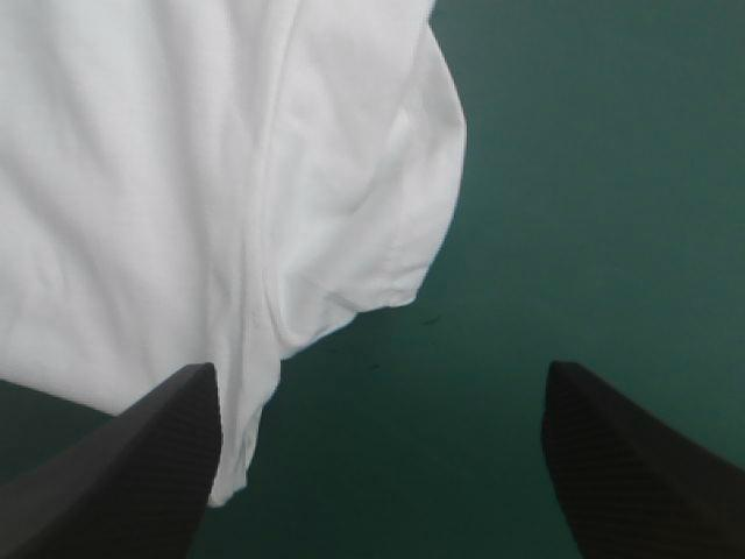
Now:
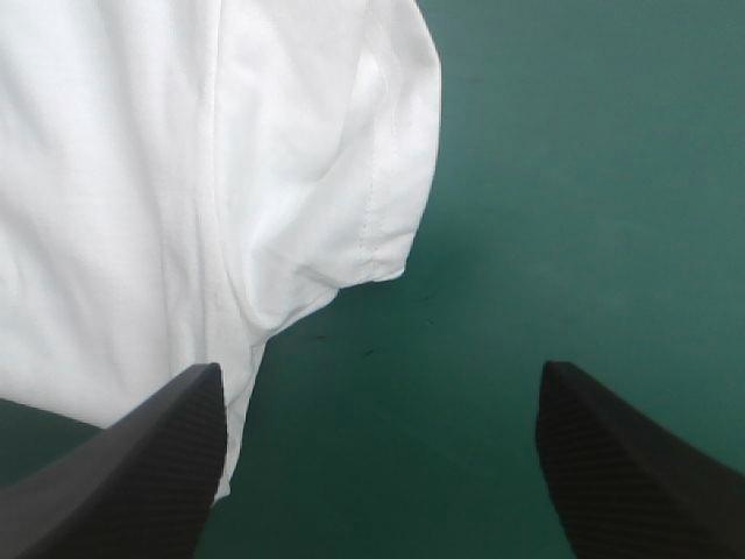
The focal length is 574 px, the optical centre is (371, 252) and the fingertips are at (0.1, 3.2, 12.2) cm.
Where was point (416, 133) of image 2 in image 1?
[439, 184]
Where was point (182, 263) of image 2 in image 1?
[225, 284]
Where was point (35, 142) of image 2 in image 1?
[92, 163]
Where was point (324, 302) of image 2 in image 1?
[344, 323]
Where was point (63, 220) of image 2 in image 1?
[113, 235]
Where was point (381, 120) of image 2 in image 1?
[409, 170]
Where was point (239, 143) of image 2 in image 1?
[284, 182]
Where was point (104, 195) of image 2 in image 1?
[154, 215]
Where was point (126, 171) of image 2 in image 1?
[177, 197]
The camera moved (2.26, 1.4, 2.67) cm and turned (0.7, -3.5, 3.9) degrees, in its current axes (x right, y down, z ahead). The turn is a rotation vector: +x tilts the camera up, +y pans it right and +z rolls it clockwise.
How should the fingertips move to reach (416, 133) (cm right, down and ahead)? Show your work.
In image 1: (439, 184)
Lens distortion: small
Without the rotation = (439, 184) rotated by (-0.7, 3.5, -3.9) degrees = (470, 185)
Shift in x = 470 - 416 = 54 px
Pixels from centre = 470 - 371 = 99 px
Depth = (focal length * move right - pixels from centre * move ahead) / shift = (574 * 2.26 - 99 * 2.67) / 54 = (1297.24 - 264.33) / 54 = 1032.91 / 54 = 19.1 cm
Right of the camera = (x - centre x) * depth / focal length = (416 - 371) * 19.1 / 574 = 1.5 cm
Down from the camera = (y - centre y) * depth / focal length = (133 - 252) * 19.1 / 574 = -4.0 cm
From the fingertips = (right, down, depth) - fingertips = (1.5, -4.0, 19.1) - (0.1, 3.2, 12.2) = (1.4, -7.2, 6.9) cm
Between the fingers? no
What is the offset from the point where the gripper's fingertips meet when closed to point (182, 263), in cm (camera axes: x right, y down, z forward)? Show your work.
In image 1: (225, 284)
Lens distortion: small
Without the rotation = (225, 284) rotated by (-0.7, 3.5, -3.9) degrees = (264, 299)
Shift in x = 264 - 182 = 82 px
Pixels from centre = 264 - 371 = -107 px
Depth = (focal length * move right - pixels from centre * move ahead) / shift = (574 * 2.26 - (-107) * 2.67) / 82 = (1297.24 - (-285.69)) / 82 = 1582.93 / 82 = 19.3 cm
Right of the camera = (x - centre x) * depth / focal length = (182 - 371) * 19.3 / 574 = -6.4 cm
Down from the camera = (y - centre y) * depth / focal length = (263 - 252) * 19.3 / 574 = 0.4 cm
From the fingertips = (right, down, depth) - fingertips = (-6.4, 0.4, 19.3) - (0.1, 3.2, 12.2) = (-6.5, -2.8, 7.1) cm
Between the fingers? no
